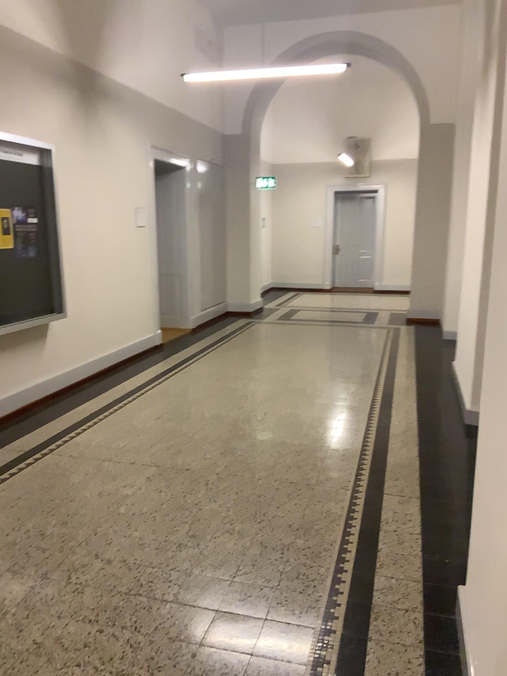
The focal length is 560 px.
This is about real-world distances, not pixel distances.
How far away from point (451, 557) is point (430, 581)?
0.55 feet

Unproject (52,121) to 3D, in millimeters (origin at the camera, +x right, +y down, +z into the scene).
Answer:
(-1688, -1768, 4754)

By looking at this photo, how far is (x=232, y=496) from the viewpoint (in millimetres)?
3178

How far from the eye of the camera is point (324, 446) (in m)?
3.89

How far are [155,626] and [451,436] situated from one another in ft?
8.60

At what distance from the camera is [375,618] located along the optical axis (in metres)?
2.19

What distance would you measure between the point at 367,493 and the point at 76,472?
176 cm

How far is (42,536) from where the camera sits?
2777 millimetres

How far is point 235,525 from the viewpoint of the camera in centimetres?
287

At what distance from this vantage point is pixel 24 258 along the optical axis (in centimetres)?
445

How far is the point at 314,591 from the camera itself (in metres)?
2.35

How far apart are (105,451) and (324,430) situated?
5.16 feet

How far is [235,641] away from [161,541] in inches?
30.4

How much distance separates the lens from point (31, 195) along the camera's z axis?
177 inches

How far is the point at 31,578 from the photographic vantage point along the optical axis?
245 cm

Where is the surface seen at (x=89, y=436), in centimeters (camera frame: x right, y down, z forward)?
(-118, 76, 407)

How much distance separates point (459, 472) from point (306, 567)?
55.0 inches

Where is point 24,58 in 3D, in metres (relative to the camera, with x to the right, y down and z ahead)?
(-1.79, -2.13, 4.39)
